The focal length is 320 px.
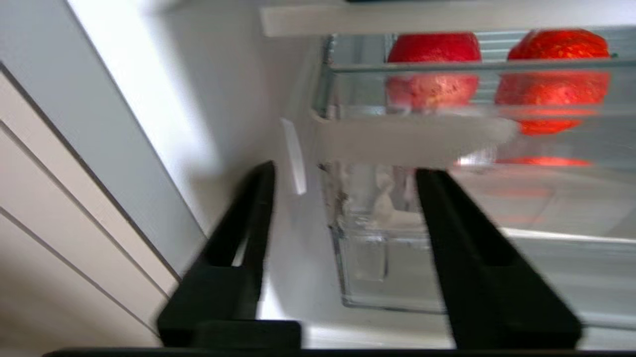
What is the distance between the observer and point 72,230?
0.610 feet

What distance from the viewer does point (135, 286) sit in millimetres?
235

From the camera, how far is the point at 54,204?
16.7 cm

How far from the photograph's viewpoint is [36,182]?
15.4 cm

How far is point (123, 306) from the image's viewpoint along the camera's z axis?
26.8cm

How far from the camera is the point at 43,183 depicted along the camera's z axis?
15.4cm

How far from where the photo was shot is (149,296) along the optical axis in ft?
0.812

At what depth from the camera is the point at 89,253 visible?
0.206 meters
